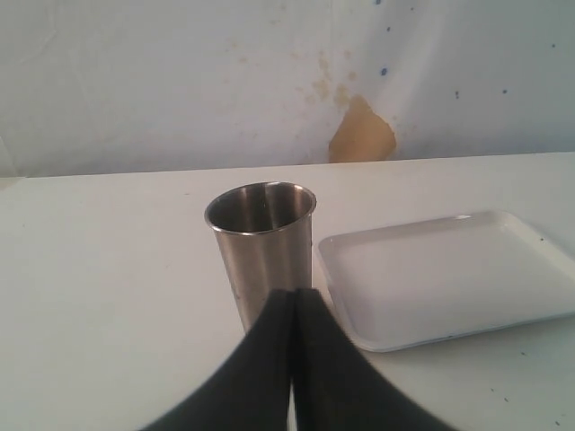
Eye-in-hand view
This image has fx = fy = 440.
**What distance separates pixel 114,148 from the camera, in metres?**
Approximately 0.74 metres.

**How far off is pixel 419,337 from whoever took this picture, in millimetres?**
Somewhere near 360 millimetres.

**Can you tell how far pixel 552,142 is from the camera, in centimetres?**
It's about 71 centimetres away.

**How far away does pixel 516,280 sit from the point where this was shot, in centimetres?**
Roughly 41 centimetres.

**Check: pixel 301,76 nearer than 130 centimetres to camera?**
yes

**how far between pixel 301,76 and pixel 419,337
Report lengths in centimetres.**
About 45 centimetres, straight-line.

